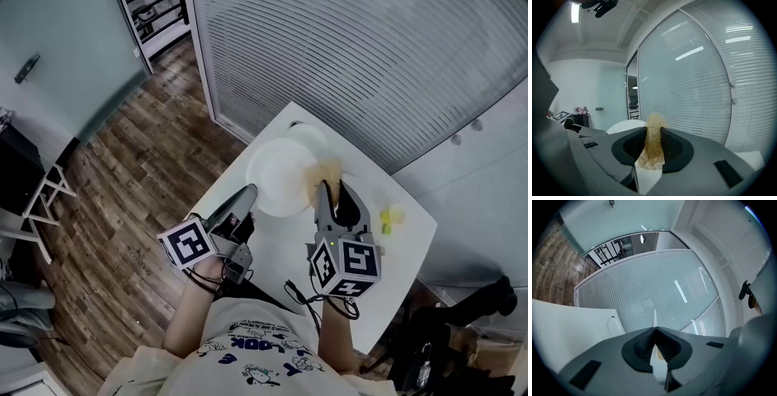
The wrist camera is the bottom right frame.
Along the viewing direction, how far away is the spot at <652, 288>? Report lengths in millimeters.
I'd say 631 mm.

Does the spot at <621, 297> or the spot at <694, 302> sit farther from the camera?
My answer is the spot at <694, 302>.

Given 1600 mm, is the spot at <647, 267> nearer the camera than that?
Yep

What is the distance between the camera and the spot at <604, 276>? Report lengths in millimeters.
I'd estimate 580 mm.

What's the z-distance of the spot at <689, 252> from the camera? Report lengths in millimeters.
It's about 902 mm away.

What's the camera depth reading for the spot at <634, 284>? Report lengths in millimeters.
About 610 mm from the camera.

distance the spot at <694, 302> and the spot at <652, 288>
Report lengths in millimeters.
~579 mm

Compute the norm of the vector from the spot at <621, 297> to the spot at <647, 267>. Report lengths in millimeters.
roughly 475 mm

